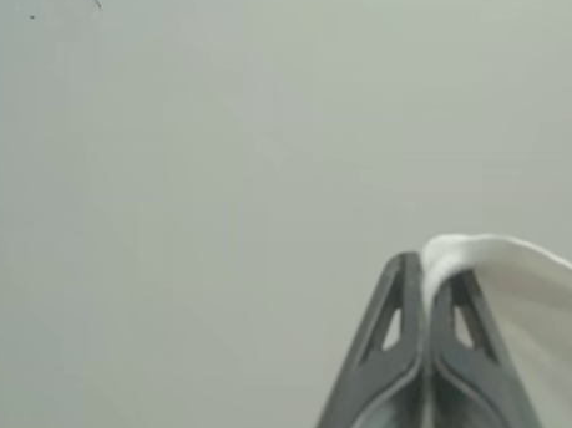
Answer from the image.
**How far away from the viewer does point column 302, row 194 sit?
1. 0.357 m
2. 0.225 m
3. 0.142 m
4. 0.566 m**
4

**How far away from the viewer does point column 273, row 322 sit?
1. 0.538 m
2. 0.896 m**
1

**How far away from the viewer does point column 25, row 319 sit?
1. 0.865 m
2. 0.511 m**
2

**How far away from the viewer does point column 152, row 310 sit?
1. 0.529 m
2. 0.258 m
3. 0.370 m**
1

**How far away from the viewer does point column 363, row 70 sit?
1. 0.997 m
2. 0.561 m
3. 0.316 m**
2

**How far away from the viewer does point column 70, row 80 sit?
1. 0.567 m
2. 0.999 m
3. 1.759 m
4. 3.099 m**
1

